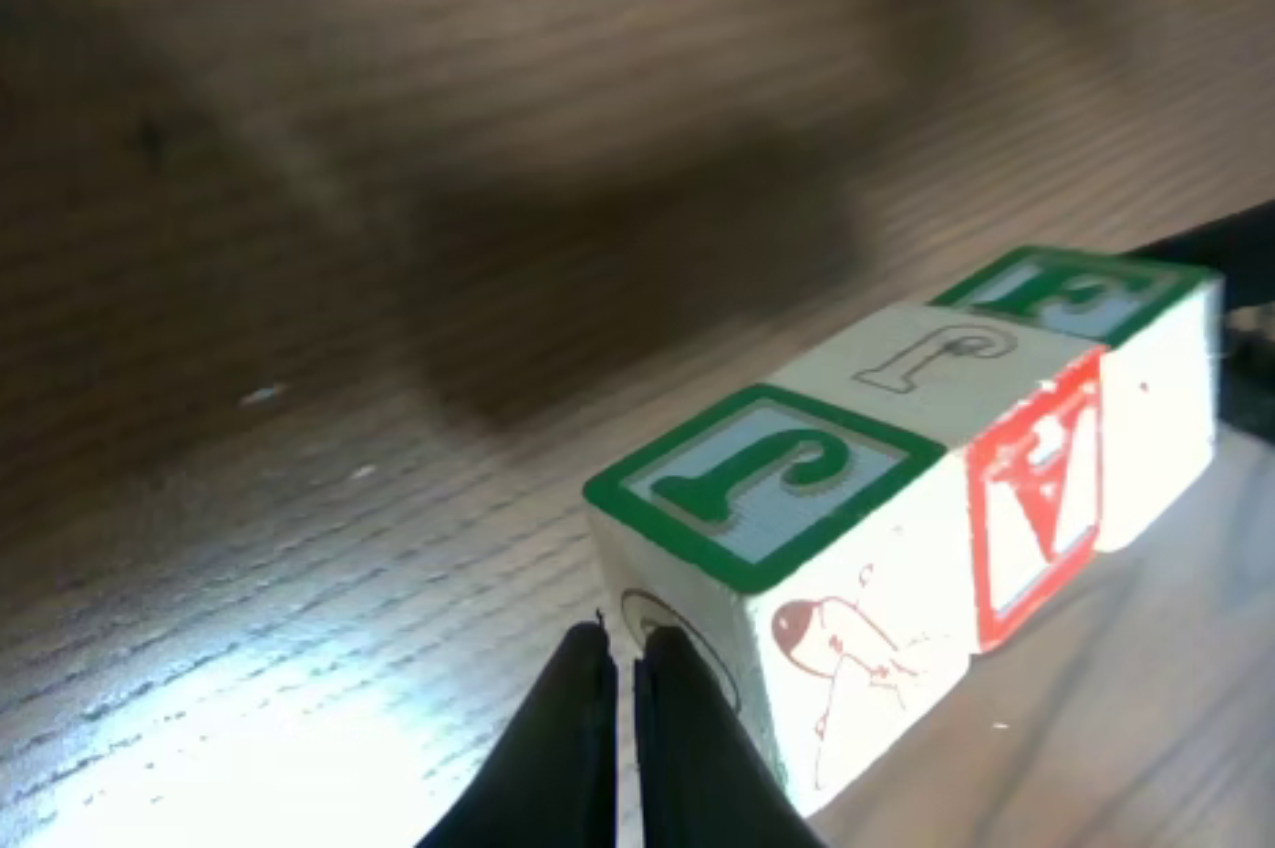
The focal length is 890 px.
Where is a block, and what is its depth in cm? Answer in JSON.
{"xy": [1136, 305], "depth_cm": 11.5}
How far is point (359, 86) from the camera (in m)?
0.125
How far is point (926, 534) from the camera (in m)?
0.093
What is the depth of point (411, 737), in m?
0.134
